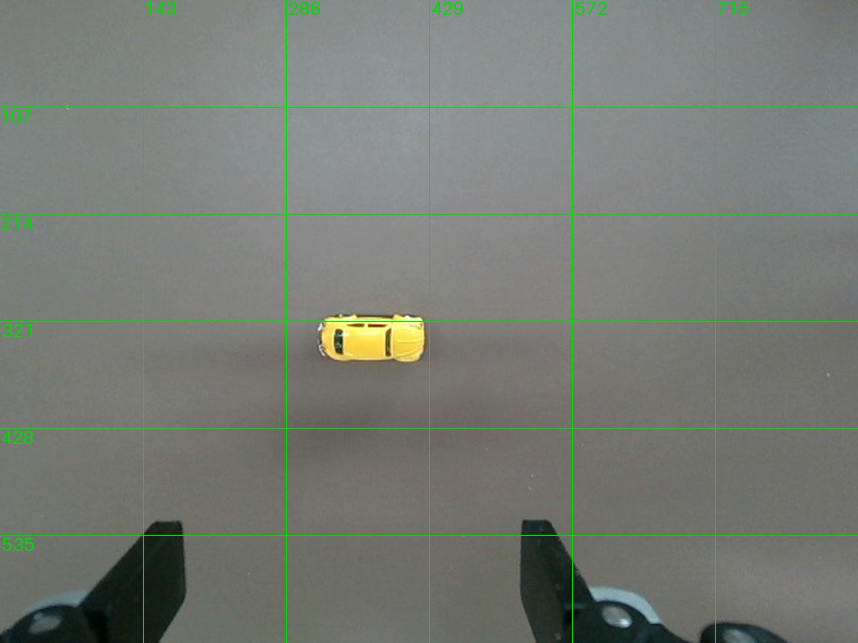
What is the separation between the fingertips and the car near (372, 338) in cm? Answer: I'd put it at 40.9 cm.
